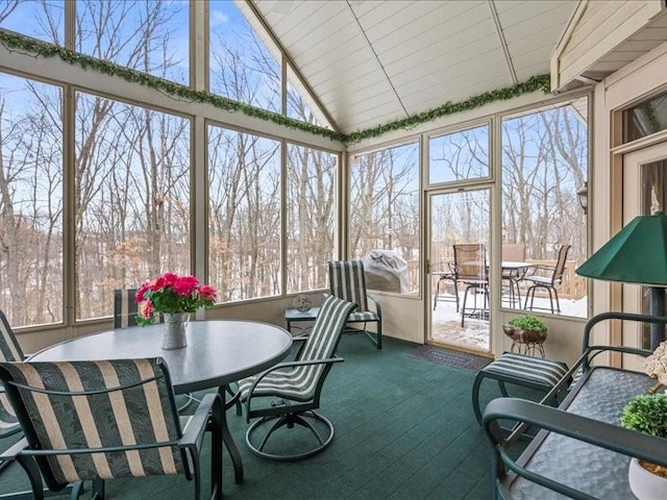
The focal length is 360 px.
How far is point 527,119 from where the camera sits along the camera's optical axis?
378 centimetres

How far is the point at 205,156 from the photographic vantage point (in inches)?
162

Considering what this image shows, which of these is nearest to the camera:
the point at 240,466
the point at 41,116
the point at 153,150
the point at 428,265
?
the point at 240,466

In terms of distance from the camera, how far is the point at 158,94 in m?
3.76

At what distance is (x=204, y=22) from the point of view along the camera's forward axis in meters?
4.17

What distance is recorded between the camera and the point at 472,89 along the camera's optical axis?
407 centimetres

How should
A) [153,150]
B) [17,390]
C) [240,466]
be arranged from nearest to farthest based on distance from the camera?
[17,390]
[240,466]
[153,150]

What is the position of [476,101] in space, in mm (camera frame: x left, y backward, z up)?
(-1638, -4074, 1697)

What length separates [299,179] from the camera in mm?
5074

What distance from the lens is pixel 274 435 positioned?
8.09ft

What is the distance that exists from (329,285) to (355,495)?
10.3ft

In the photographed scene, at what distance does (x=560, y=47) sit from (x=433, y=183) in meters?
1.89

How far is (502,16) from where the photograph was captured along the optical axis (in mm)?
3391

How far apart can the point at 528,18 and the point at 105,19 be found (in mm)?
4085

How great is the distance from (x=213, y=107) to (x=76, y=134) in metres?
1.43

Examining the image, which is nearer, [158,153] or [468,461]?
[468,461]

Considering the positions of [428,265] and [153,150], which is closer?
[153,150]

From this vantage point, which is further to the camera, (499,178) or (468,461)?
(499,178)

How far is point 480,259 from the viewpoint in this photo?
4203 mm

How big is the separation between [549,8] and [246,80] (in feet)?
10.9

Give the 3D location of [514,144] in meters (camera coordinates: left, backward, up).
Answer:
(-1.96, -3.87, 1.15)

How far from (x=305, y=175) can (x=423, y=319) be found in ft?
8.47

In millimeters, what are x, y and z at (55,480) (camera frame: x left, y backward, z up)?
(1093, -1402, -908)
